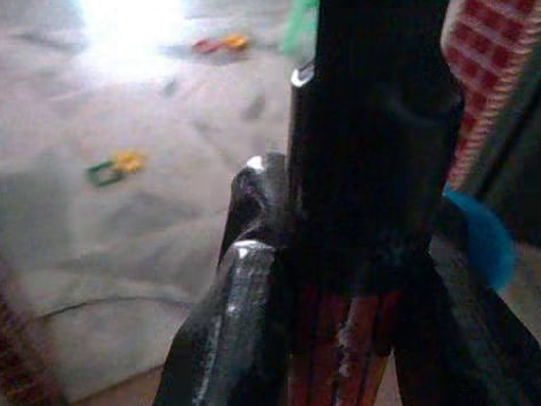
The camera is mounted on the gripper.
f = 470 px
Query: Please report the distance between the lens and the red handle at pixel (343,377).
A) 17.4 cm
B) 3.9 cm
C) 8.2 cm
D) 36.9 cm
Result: C
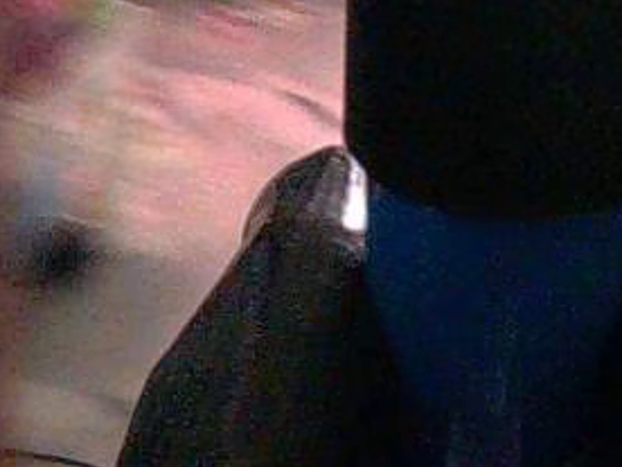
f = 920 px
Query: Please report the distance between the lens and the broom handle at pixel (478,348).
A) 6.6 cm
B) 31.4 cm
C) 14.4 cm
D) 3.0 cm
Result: A
